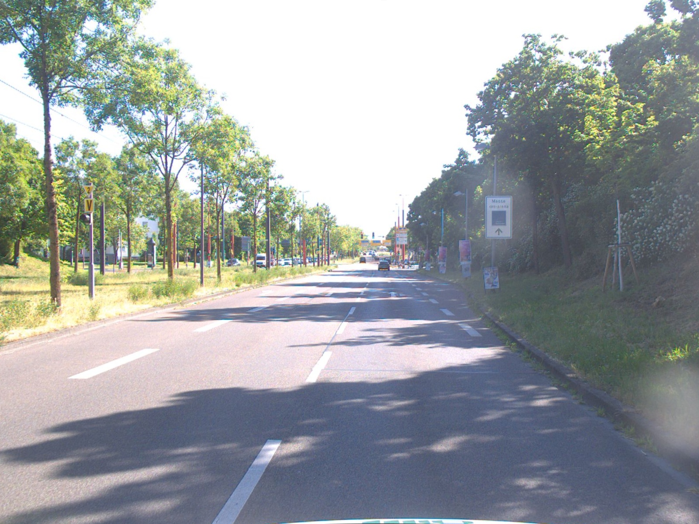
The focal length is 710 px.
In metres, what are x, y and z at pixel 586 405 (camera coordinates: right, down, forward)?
(2.57, 1.48, 7.55)

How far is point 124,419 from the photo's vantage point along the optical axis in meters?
6.78

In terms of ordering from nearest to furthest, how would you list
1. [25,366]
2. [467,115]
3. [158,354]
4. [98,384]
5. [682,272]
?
1. [98,384]
2. [25,366]
3. [158,354]
4. [682,272]
5. [467,115]

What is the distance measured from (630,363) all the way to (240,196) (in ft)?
121

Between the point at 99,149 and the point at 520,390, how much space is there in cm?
4215

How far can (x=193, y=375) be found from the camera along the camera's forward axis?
936cm

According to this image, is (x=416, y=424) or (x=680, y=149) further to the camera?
(x=680, y=149)

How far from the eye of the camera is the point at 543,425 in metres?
6.61

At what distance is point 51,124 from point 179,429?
1158 centimetres

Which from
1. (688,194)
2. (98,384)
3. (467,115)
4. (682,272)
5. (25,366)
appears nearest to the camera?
(98,384)

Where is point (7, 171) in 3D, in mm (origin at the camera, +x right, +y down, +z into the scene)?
(-16246, -4096, 34249)

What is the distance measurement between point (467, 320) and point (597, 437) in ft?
40.1

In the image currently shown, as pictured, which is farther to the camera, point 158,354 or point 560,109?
point 560,109

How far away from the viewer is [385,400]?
780 cm

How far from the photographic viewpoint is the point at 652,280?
17.7 meters

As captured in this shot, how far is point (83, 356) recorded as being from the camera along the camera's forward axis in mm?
11067

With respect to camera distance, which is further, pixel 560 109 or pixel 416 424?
pixel 560 109

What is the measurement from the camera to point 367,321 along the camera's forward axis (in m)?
17.9

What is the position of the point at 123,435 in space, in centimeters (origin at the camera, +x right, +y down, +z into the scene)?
(-193, 142, 615)

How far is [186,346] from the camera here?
1238cm

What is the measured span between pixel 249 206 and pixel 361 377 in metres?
36.3

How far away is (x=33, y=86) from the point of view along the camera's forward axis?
1594cm

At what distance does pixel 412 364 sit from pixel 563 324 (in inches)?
191
